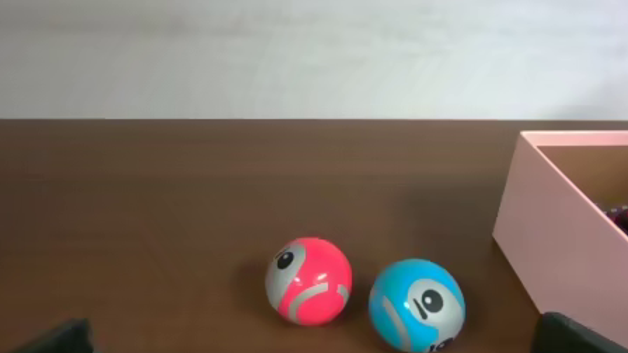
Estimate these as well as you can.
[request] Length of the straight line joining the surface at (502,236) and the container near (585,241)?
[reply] 0.108 metres
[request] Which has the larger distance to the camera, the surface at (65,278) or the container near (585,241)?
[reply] the surface at (65,278)
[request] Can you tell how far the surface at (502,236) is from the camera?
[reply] 0.382 metres
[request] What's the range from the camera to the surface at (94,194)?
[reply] 0.456 metres
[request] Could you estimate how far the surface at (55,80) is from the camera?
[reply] 0.595 metres
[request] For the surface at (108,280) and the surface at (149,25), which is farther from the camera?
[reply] the surface at (149,25)
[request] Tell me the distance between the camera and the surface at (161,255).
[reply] 0.375 metres
